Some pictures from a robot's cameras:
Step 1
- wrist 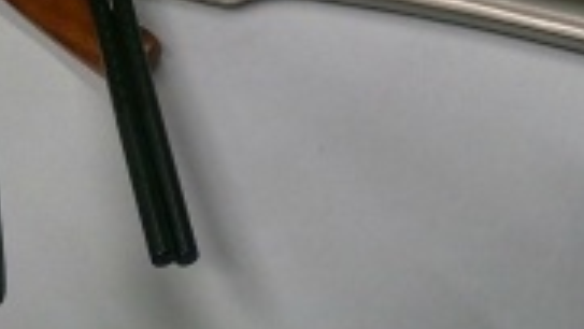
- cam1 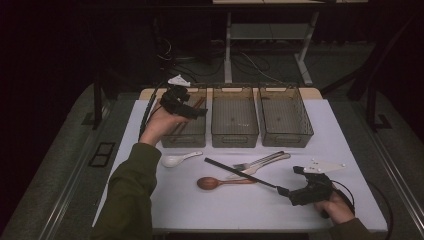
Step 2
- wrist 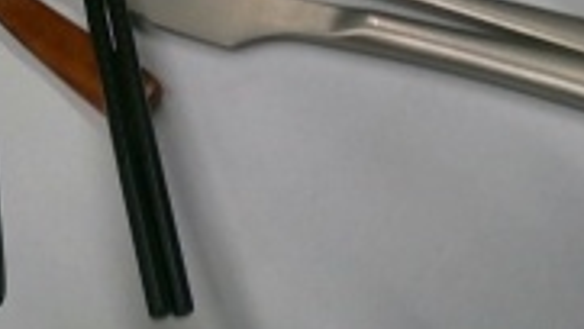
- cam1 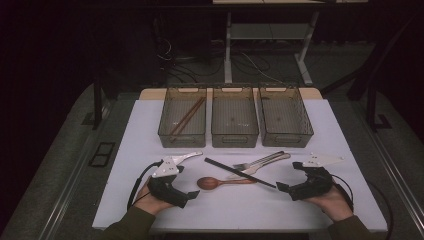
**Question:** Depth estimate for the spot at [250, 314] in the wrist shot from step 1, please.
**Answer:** 132 millimeters

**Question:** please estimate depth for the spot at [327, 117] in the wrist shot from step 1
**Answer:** 155 millimeters

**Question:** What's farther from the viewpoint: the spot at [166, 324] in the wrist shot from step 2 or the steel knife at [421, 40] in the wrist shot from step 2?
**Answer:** the steel knife at [421, 40] in the wrist shot from step 2

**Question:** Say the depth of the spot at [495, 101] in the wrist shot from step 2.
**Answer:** 166 millimeters

